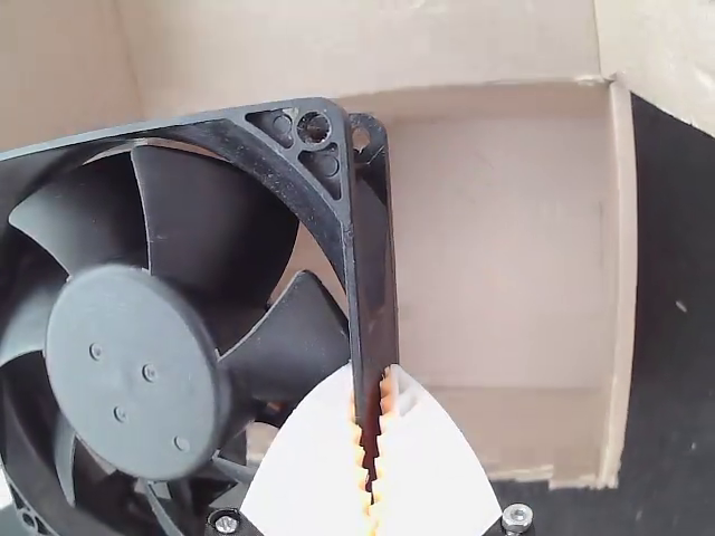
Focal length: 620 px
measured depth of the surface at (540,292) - 26.4 cm
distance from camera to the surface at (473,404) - 28.2 cm
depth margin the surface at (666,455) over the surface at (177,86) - 5.0 cm
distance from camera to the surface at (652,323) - 24.8 cm
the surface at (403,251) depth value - 28.3 cm
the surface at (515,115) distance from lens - 25.5 cm
